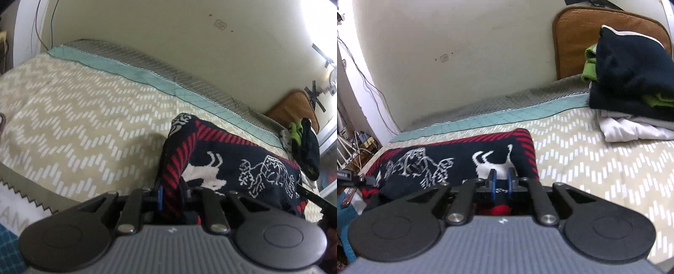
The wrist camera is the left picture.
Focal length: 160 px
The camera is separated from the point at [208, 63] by 409 mm.
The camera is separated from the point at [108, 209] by 73 mm.
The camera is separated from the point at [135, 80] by 305 mm.
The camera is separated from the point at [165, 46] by 380 mm.
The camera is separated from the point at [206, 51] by 384 mm.
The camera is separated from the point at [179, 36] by 358 mm.
